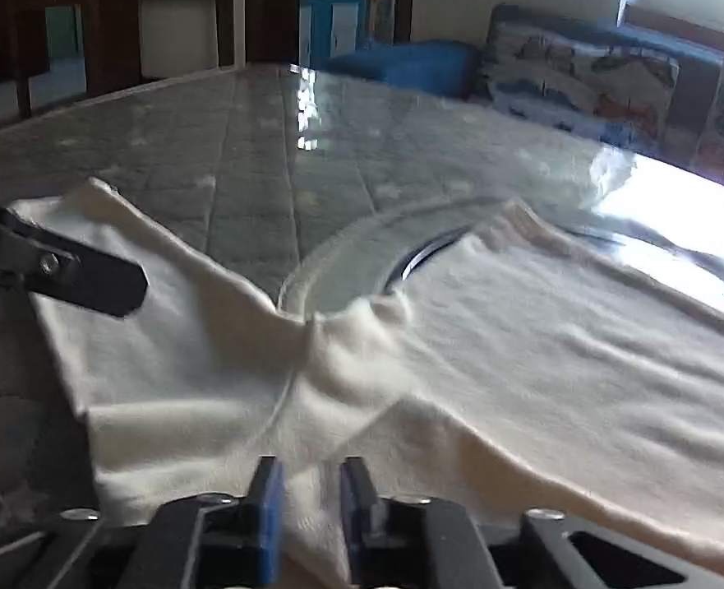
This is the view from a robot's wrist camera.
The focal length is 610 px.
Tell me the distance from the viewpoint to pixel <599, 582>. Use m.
0.065
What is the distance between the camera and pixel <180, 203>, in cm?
39.2
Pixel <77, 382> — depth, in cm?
22.6
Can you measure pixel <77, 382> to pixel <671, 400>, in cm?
25.9
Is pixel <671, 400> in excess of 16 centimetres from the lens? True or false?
True
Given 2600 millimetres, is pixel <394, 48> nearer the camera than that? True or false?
True
